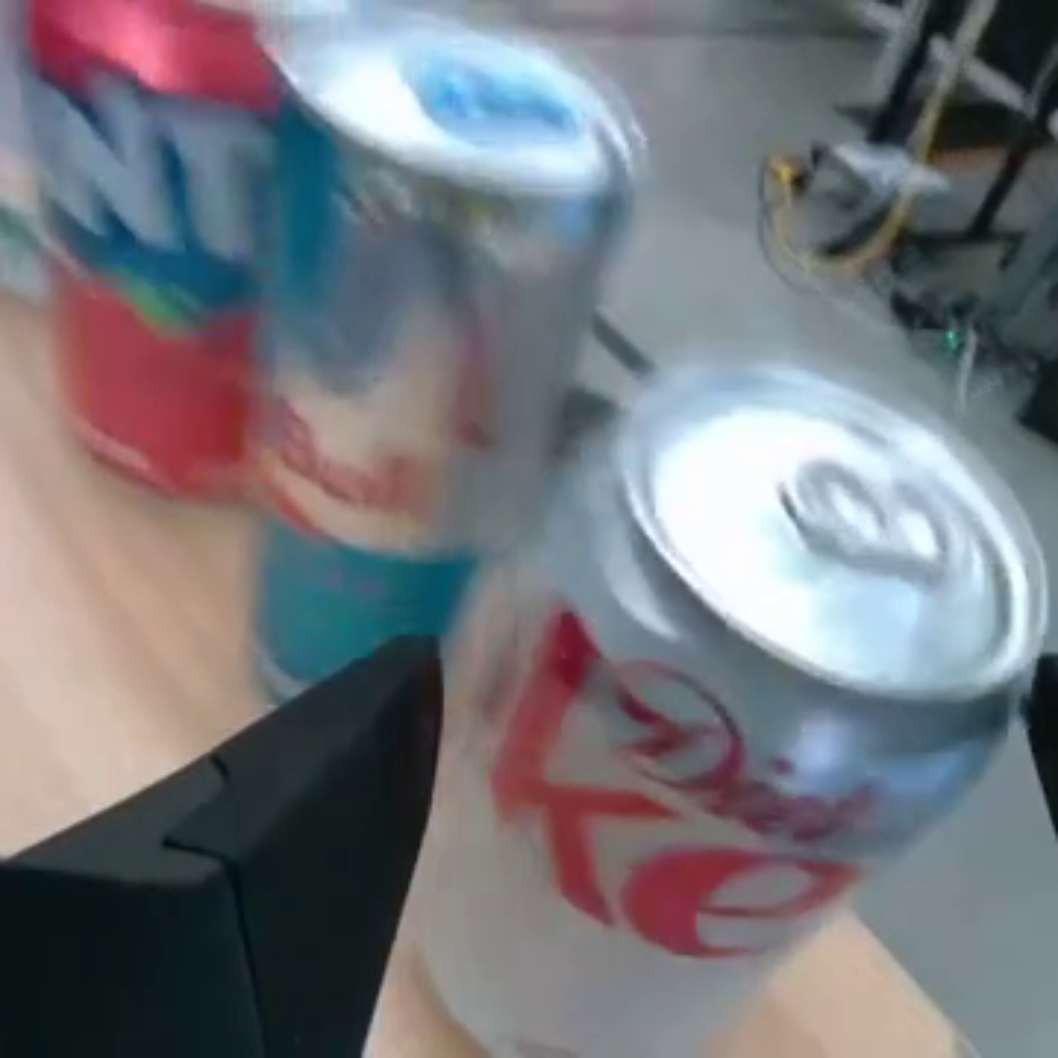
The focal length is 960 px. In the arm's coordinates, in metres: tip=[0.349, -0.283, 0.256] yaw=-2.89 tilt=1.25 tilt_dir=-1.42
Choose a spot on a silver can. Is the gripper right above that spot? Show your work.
Silver can: pixel (750, 645)
Going straight down, the gripper lands at: (760, 695)
Offset right in the picture ≈ -0.007 m
Offset up in the picture ≈ -0.007 m, ignoring height (the point only appears above the landing spot because of the viewpoint)
Picture right, in the arm's axes = (cos(yaw), sin(yaw)) = (cos(-2.89), sin(-2.89)) = (-0.969, -0.249)
Picture up, in the arm's axes = (-sin(yaw), cos(yaw)) = (0.249, -0.969)
Move = offset right × picture right + offset up × picture up = -0.007 × (-0.969, -0.249) + (-0.007) × (0.249, -0.969) = (0.005, 0.009) m
New position = tip + move = (0.349, -0.283) + (0.005, 0.009) = (0.354, -0.274) m
Length of the move = √(0.005² + 0.009²) = 0.010 m
Lined up (within 0.02 m)? 0.010 < 0.02, so yes
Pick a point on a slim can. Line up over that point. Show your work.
Slim can: pixel (456, 145)
Going straight down, the gripper lands at: (760, 695)
Offset right in the picture ≈ -0.049 m
Offset up in the picture ≈ 0.054 m
Picture right, in the arm's axes = (cos(yaw), sin(yaw)) = (cos(-2.89), sin(-2.89)) = (-0.969, -0.249)
Picture up, in the arm's axes = (-sin(yaw), cos(yaw)) = (0.249, -0.969)
Move = offset right × picture right + offset up × picture up = -0.049 × (-0.969, -0.249) + 0.054 × (0.249, -0.969) = (0.061, -0.040) m
New position = tip + move = (0.349, -0.283) + (0.061, -0.040) = (0.410, -0.323) m
Length of the move = √(0.061² + (-0.040)²) = 0.073 m
Lined up before the move (within 0.02 m)? 0.073 ≥ 0.02, so no
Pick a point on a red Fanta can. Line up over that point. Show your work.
Red Fanta can: pixel (148, 69)
Going straight down, the gripper lands at: (760, 695)
Offset right in the picture ≈ -0.108 m
Offset up in the picture ≈ 0.100 m
Picture right, in the arm's axes = (cos(yaw), sin(yaw)) = (cos(-2.89), sin(-2.89)) = (-0.969, -0.249)
Picture up, in the arm's axes = (-sin(yaw), cos(yaw)) = (0.249, -0.969)
Move = offset right × picture right + offset up × picture up = -0.108 × (-0.969, -0.249) + 0.100 × (0.249, -0.969) = (0.130, -0.070) m
New position = tip + move = (0.349, -0.283) + (0.130, -0.070) = (0.479, -0.353) m
Length of the move = √(0.130² + (-0.070)²) = 0.148 m
Lined up before the move (within 0.02 m)? 0.148 ≥ 0.02, so no
